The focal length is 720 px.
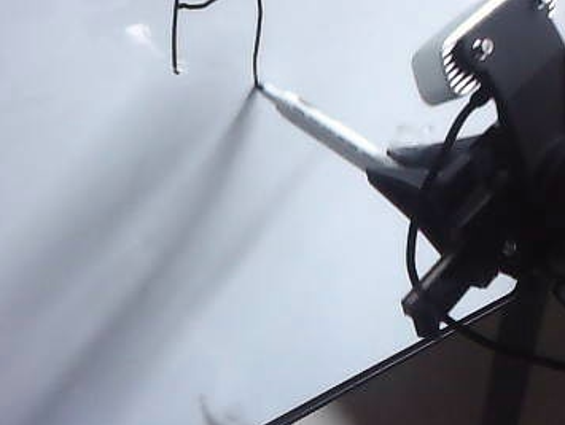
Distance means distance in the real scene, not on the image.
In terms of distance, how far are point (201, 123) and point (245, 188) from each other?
6.3cm

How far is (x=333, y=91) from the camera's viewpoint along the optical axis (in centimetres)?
48.1

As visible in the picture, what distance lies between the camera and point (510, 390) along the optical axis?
2.794 ft

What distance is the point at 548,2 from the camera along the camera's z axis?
0.300 meters

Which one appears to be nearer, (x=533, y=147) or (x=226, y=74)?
(x=533, y=147)

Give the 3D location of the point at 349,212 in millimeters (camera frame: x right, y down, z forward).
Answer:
(51, 0, 550)

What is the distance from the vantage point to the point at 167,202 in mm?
455

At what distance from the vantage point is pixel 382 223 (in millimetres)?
578

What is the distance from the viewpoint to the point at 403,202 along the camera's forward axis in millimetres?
371

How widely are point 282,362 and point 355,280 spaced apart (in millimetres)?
88

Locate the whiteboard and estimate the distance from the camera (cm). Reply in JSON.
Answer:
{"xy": [0, 274], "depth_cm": 41.9}

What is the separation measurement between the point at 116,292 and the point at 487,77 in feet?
0.926

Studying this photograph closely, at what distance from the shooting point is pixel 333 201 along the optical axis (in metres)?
0.534

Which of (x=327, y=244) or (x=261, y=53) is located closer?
(x=261, y=53)

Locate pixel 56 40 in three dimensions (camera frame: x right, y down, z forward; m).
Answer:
(-0.113, -0.086, 0.368)

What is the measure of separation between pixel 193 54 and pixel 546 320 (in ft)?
4.858

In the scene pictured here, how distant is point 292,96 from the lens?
46.2cm

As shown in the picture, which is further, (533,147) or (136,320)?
(136,320)
